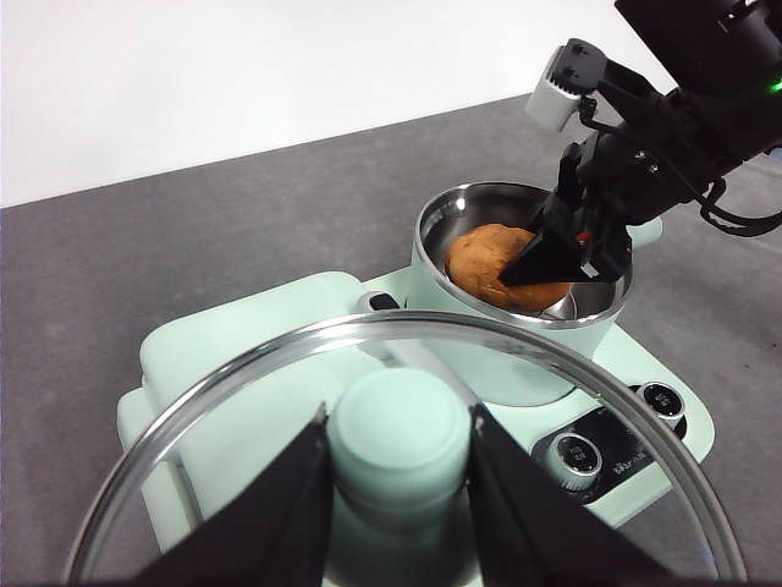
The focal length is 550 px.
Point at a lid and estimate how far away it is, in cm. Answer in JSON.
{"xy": [262, 402], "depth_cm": 34.2}
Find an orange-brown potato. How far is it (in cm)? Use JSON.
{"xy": [477, 257], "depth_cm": 40.0}
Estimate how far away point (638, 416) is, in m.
0.159
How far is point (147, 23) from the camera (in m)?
0.544
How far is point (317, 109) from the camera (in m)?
0.715
